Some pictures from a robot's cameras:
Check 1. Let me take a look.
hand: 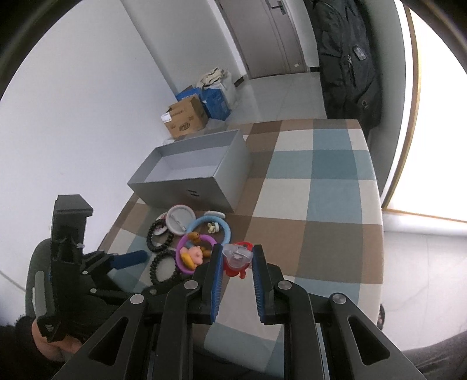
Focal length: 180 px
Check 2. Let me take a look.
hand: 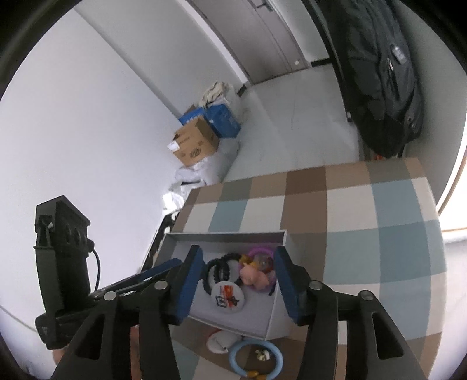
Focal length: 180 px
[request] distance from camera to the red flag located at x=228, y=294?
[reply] 19.4 centimetres
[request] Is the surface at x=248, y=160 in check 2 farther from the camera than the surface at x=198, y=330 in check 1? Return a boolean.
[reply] true
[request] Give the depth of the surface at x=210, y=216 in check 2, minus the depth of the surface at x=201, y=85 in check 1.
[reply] -95.4 centimetres
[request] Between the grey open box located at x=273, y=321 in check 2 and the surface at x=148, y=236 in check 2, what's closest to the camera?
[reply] the grey open box located at x=273, y=321 in check 2
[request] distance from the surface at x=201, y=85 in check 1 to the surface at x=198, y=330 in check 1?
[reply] 161.6 centimetres
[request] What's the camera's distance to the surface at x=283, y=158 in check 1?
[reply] 25.9 centimetres
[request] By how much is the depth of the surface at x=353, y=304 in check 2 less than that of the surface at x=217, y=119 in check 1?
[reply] 127.8 centimetres
